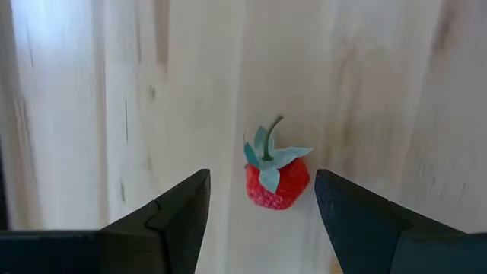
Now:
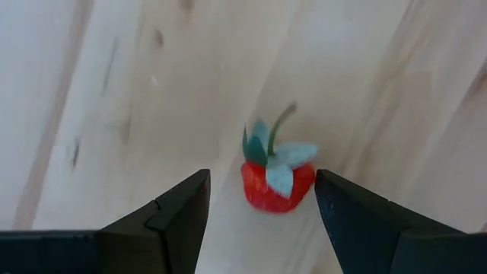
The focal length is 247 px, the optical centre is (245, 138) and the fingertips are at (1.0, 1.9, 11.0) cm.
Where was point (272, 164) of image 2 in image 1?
[269, 166]
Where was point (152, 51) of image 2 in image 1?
[150, 101]
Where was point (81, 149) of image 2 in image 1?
[124, 185]
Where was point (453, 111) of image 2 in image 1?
[421, 76]
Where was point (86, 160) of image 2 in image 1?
[130, 192]
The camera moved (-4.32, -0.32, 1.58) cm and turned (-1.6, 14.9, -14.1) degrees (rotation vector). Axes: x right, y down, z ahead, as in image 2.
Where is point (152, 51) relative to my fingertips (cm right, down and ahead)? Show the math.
Same point in image 1: (150, 101)
Lens distortion: small
Without the rotation = (150, 101) rotated by (1.6, -14.9, 14.1) degrees = (81, 54)
Shift in x = 81 - 152 = -71 px
Pixels from centre = 81 - 245 = -164 px
Depth = (focal length · move right - pixels from centre · move ahead) / shift = (247 · (-4.32) - (-164) · 1.58) / (-71) = (-1067.04 - (-259.12)) / (-71) = -807.92 / (-71) = 11.4 cm
Right of the camera = (x - centre x) · depth / focal length = (152 - 245) · 11.4 / 247 = -4.3 cm
Down from the camera = (y - centre y) · depth / focal length = (51 - 138) · 11.4 / 247 = -4.0 cm
Offset = (right, down, depth) - fingertips = (-4.3, -4.0, 11.4) - (1.0, 1.9, 11.0) = (-5.3, -5.9, 0.4) cm
Between the fingers? no
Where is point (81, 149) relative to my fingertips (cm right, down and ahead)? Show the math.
Same point in image 1: (124, 185)
Lens distortion: small
Without the rotation = (124, 185) rotated by (1.6, -14.9, 14.1) degrees = (22, 141)
Shift in x = 22 - 81 = -59 px
Pixels from centre = 22 - 245 = -223 px
Depth = (focal length · move right - pixels from centre · move ahead) / shift = (247 · (-4.32) - (-223) · 1.58) / (-59) = (-1067.04 - (-352.34)) / (-59) = -714.7 / (-59) = 12.1 cm
Right of the camera = (x - centre x) · depth / focal length = (81 - 245) · 12.1 / 247 = -8.0 cm
Down from the camera = (y - centre y) · depth / focal length = (149 - 138) · 12.1 / 247 = 0.5 cm
Offset = (right, down, depth) - fingertips = (-8.0, 0.5, 12.1) - (1.0, 1.9, 11.0) = (-9.0, -1.4, 1.1) cm
Between the fingers? no
